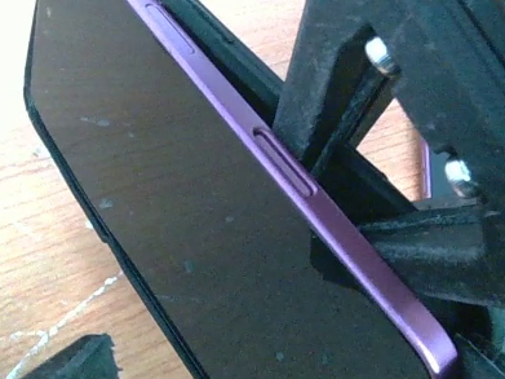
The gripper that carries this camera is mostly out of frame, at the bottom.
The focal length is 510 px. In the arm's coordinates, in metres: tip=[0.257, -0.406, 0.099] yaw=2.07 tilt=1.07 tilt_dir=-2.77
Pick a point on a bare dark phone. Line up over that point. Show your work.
Bare dark phone: pixel (323, 374)
Spot straight below the gripper: (279, 367)
Offset right in the picture ~ 0.009 m
Offset up in the picture ~ 0.000 m
Picture right, in the arm's axes = (cos(yaw), sin(yaw)) = (cos(2.07), sin(2.07)) = (-0.479, 0.878)
Picture up, in the arm's axes = (-sin(yaw), cos(yaw)) = (-0.878, -0.479)
Move = offset right * picture right + offset up * picture up = 0.009 * (-0.479, 0.878) + 0.000 * (-0.878, -0.479) = (-0.004, 0.008) m
Target = tip + move = (0.257, -0.406) + (-0.004, 0.008) = (0.253, -0.398) m
Length of the move = sqrt((-0.004)**2 + 0.008**2) = 0.009 m
Lined up before moving (within 0.02 m)? 0.009 < 0.02, so yes
